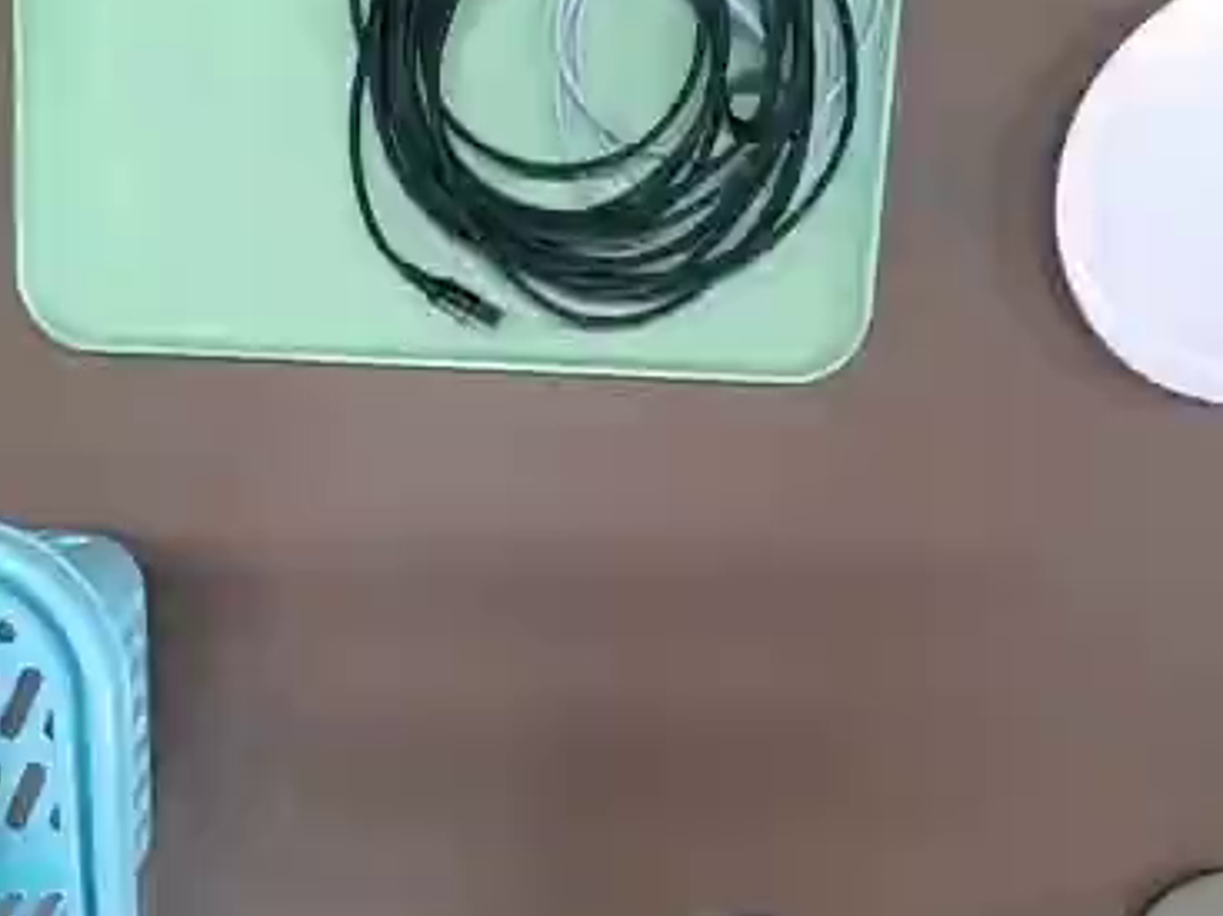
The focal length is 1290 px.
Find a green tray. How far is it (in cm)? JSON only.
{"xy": [181, 31], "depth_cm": 55.7}
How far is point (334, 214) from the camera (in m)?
0.571
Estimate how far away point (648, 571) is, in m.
0.597
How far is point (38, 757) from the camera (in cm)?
62.0
